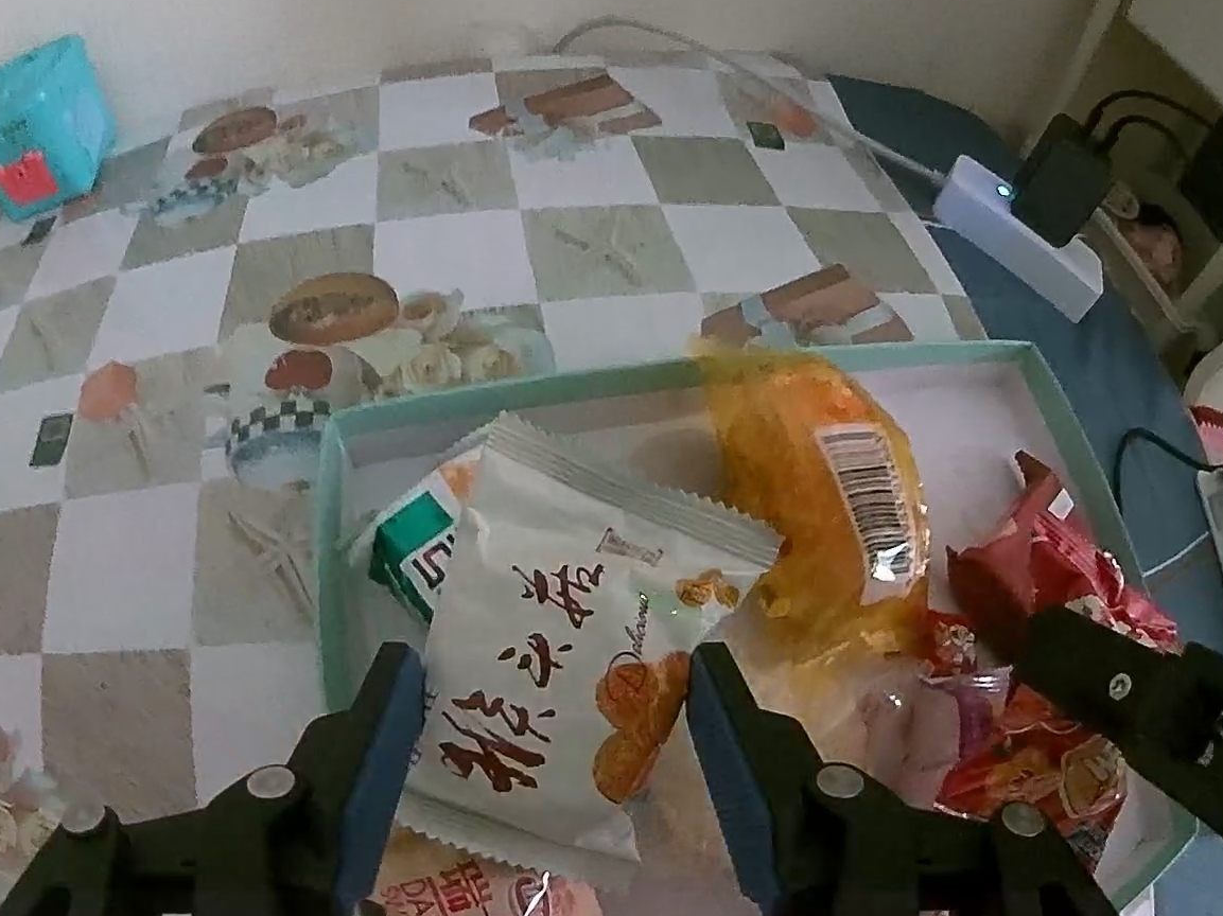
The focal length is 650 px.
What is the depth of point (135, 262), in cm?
25.7
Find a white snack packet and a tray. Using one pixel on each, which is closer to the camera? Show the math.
White snack packet: at (583, 588), depth ≈ 12.3 cm
Tray: at (966, 402), depth ≈ 24.0 cm
Comparison: 12.3 < 24.0
Closer to the camera: white snack packet
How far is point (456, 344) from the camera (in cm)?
23.9
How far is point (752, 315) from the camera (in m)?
0.252
